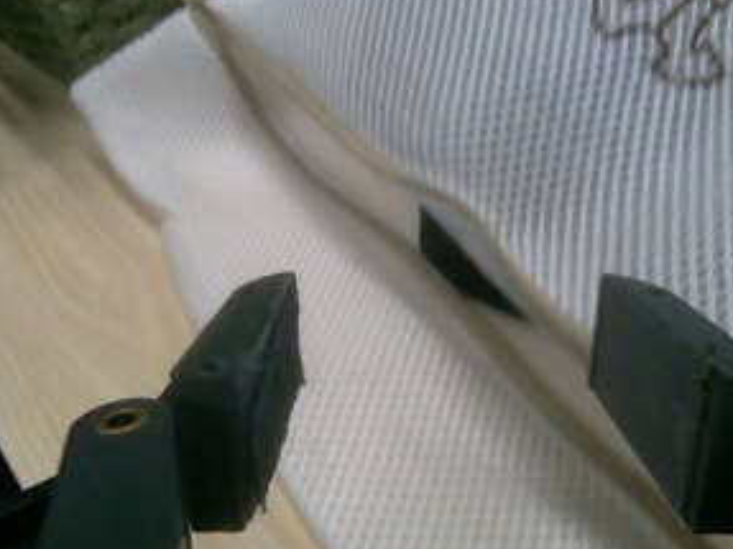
Q: What's the as-the-crow-flies distance from the spot at <565, 425> to the spot at <37, 243>? (in metres)
A: About 0.246 metres.
Q: How much farther from the camera is the spot at <37, 243> than the spot at <565, 425>? (in metres)
A: About 0.099 metres.
Q: what is distance of the spot at <392, 397> to the camera
(in metres)
A: About 0.189 metres.
